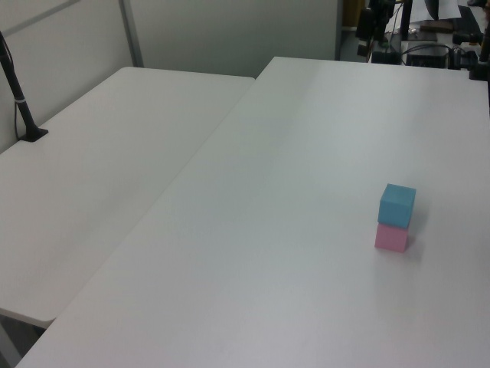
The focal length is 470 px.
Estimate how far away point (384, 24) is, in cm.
101.8
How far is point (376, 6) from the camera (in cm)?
92.2
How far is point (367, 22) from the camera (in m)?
0.917
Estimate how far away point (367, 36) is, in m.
0.931
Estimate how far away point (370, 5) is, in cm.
92.8
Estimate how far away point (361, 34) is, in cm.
93.7
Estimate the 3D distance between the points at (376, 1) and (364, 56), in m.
0.112
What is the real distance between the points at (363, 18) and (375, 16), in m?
0.036
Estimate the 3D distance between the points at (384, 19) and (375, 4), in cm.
9.0
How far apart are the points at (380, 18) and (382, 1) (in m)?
0.030
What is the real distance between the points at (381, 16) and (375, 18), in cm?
1.3
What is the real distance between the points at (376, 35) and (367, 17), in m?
0.138
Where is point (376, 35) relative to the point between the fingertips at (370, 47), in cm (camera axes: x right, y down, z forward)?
2.0, -3.2, 2.3
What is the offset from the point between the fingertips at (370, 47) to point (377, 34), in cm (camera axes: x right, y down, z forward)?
2.1, -3.4, 2.1
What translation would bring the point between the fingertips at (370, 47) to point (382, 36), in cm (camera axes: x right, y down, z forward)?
3.2, -2.9, 1.7
